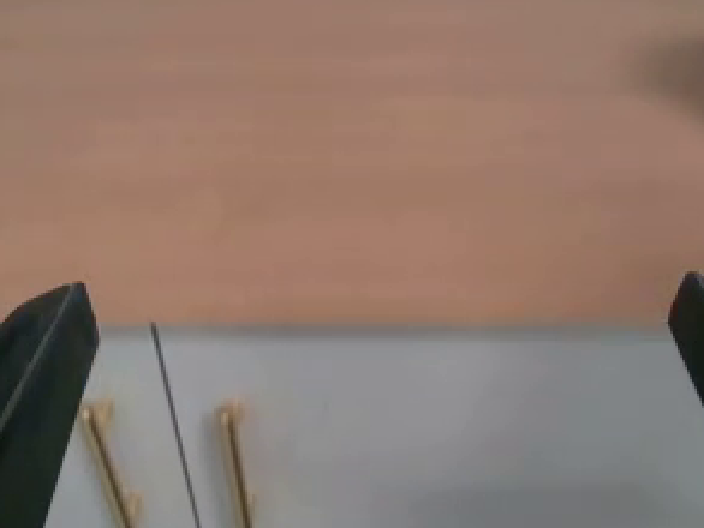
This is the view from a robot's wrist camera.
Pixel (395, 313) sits 391 mm from the camera.
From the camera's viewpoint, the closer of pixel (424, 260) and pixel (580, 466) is pixel (424, 260).
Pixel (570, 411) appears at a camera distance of 457 mm.
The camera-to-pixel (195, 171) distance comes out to 500 mm.
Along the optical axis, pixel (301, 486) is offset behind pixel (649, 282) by 91 mm.
